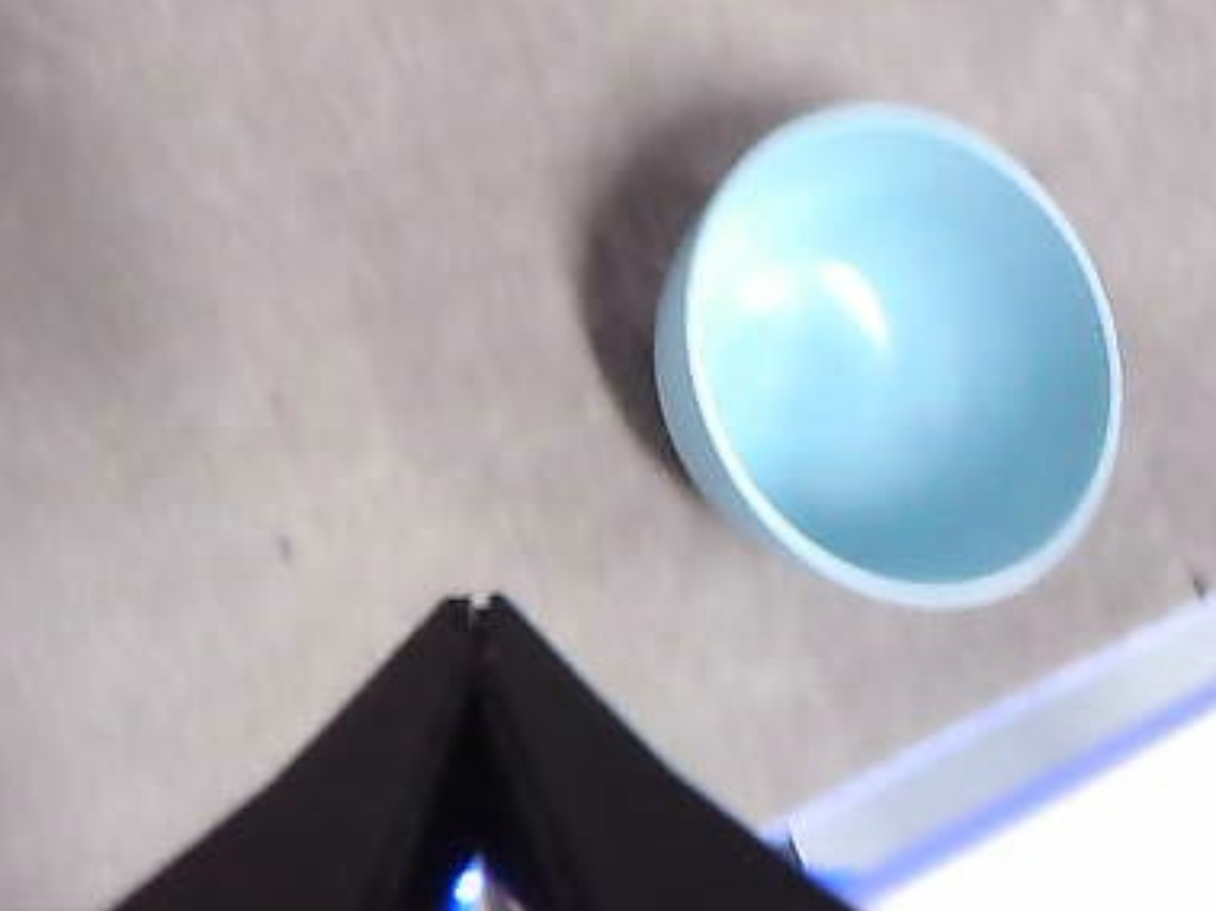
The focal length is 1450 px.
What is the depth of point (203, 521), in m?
0.336
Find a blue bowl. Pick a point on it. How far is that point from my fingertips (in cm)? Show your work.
Where the fingertips would meet: at (484, 702), depth ≈ 12.3 cm
Blue bowl: at (887, 348), depth ≈ 39.8 cm
Forward = object depth - fingertip depth = 39.8 - 12.3 = 27.5 cm
Right of the fingertips ≈ 11.2 cm
Down from the fingertips ≈ -3.1 cm
Distance = √(forward² + right² + down²) = √(27.5² + 11.2² + (-3.1)²) = 29.9 cm
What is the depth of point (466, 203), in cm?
37.5
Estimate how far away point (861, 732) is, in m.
0.385
